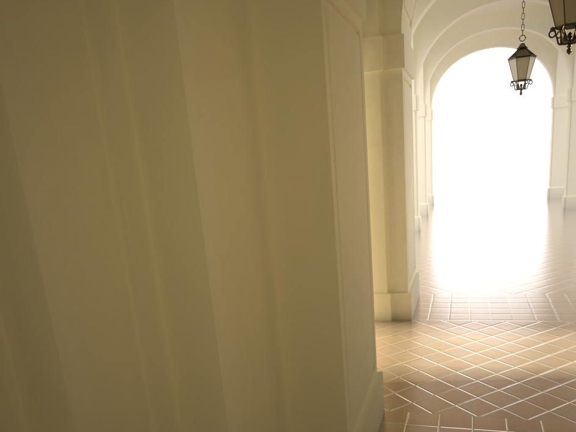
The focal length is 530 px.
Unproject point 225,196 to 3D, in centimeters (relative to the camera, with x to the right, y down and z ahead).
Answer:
(-35, -10, 302)

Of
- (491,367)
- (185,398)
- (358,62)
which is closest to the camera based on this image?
(185,398)

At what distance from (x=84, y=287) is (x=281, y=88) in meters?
1.85

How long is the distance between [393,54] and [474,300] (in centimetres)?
406

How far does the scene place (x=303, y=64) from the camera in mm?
3489

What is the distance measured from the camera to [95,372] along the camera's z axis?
236 cm

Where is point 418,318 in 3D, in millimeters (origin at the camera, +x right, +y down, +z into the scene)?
(2004, 1556, 7981)

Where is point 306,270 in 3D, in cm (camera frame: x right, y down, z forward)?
(13, 37, 365)

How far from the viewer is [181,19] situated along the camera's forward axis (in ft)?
8.84

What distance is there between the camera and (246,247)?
128 inches

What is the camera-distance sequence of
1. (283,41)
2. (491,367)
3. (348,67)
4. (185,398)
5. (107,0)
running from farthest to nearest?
(491,367)
(348,67)
(283,41)
(185,398)
(107,0)

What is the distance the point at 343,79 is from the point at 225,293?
6.12ft

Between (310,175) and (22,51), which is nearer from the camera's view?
(22,51)

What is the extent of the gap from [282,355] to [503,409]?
2.58 meters

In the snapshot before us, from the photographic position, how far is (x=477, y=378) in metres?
5.69

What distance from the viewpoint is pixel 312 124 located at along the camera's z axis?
11.5 feet

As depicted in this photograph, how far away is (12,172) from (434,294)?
8.16 metres

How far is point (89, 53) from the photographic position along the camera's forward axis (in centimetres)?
255

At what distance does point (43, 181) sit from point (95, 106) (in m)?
0.52

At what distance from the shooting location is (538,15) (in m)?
18.6

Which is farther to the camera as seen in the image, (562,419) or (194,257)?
(562,419)

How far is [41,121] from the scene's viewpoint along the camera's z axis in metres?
2.22

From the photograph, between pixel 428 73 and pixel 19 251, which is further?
pixel 428 73
